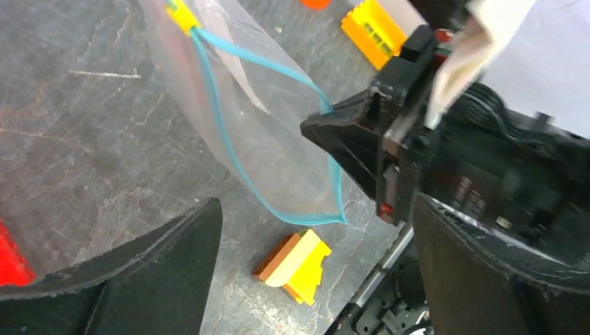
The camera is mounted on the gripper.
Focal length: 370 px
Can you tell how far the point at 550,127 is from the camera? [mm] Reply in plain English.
Its depth is about 154 mm.

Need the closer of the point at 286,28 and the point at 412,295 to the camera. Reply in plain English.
The point at 412,295 is closer.

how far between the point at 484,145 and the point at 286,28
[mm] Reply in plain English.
The distance is about 432 mm.

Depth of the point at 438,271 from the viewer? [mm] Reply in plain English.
That's 115 mm.

